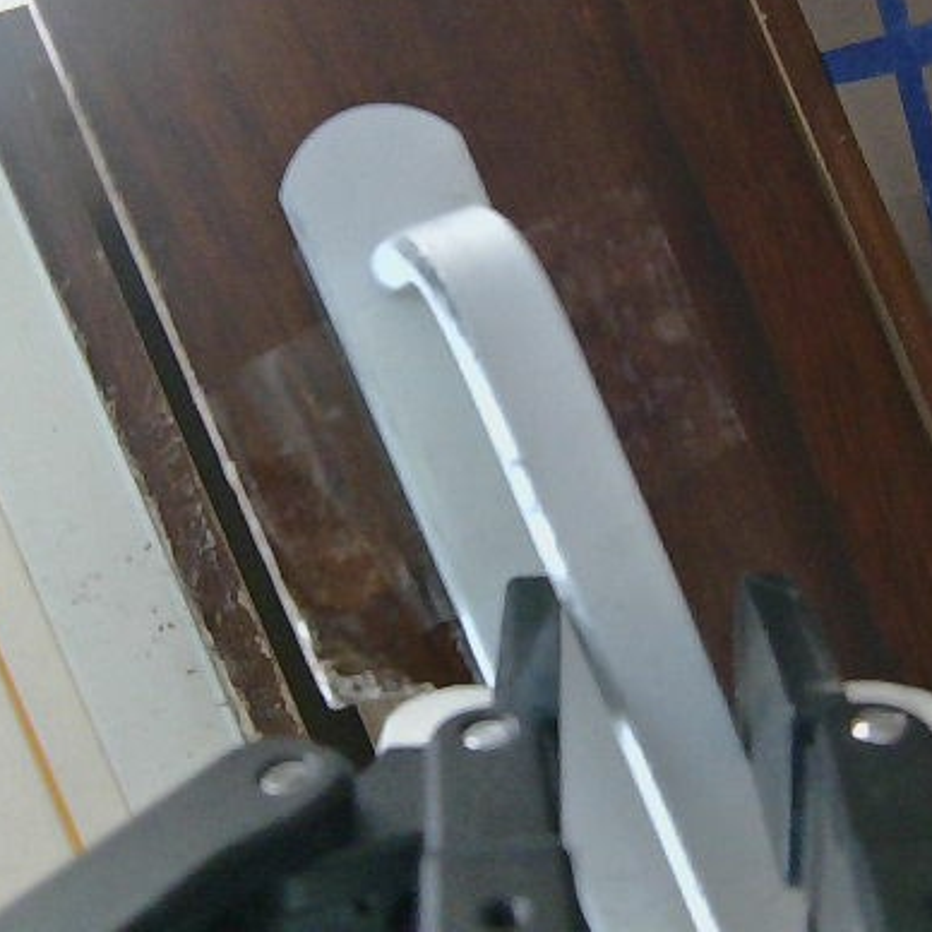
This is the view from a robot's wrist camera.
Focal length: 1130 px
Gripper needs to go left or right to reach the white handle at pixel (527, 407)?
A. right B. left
B
